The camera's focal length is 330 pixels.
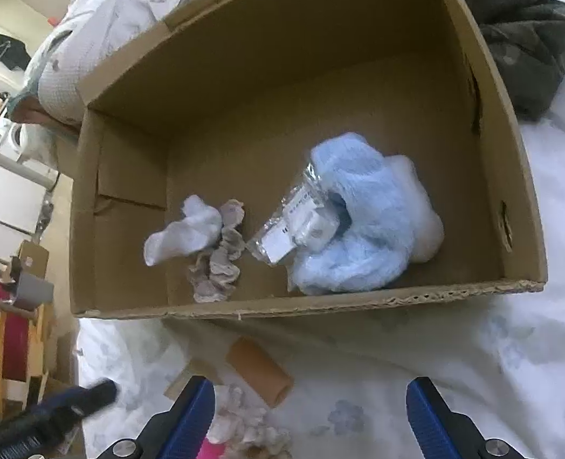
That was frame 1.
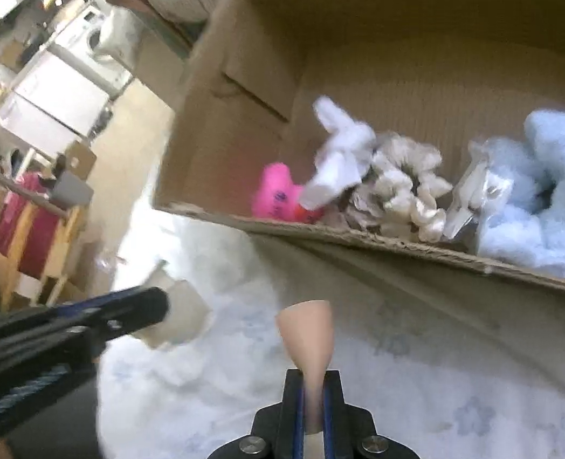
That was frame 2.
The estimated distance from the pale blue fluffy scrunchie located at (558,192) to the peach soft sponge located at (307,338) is 0.133 metres.
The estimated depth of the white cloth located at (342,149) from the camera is 0.197 metres.
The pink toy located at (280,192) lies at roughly 0.211 metres from the camera.
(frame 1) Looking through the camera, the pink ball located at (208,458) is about 0.183 metres away.
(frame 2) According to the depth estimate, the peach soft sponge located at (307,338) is 0.117 metres from the camera.
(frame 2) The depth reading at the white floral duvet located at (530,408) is 0.113 metres.
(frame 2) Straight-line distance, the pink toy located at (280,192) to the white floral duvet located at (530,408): 0.193 metres.
